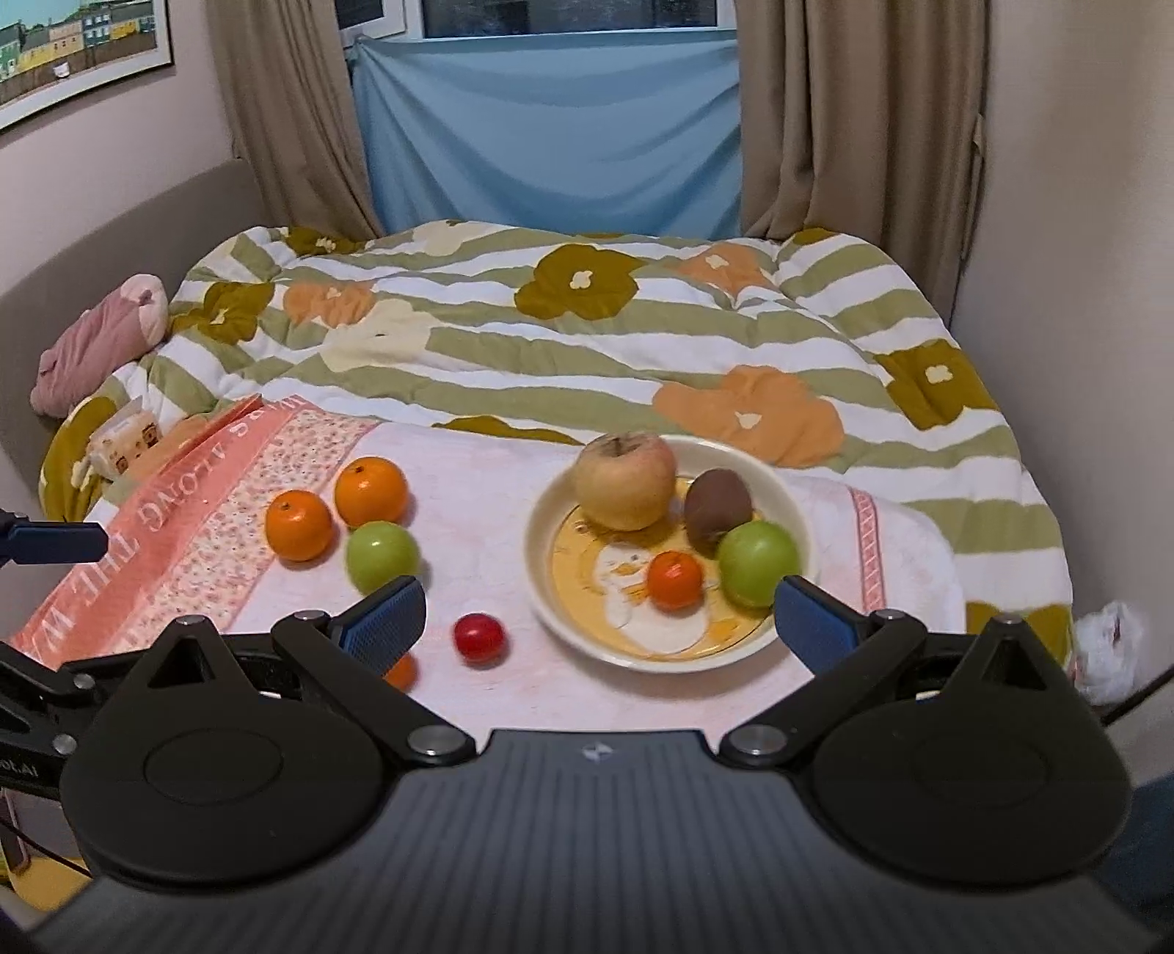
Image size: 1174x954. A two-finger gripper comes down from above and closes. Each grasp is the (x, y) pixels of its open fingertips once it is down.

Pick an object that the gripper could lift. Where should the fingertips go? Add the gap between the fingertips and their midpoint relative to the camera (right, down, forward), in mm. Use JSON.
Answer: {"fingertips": [[442, 658], [521, 627]], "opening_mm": 54, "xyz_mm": [-70, 120, 325]}

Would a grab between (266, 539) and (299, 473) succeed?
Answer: No

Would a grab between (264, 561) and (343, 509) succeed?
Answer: Yes

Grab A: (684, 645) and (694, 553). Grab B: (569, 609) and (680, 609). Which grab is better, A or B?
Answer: A

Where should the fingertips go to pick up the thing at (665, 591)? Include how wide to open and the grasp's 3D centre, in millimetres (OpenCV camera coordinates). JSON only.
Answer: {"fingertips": [[617, 597], [725, 591]], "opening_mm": 70, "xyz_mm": [51, 92, 343]}

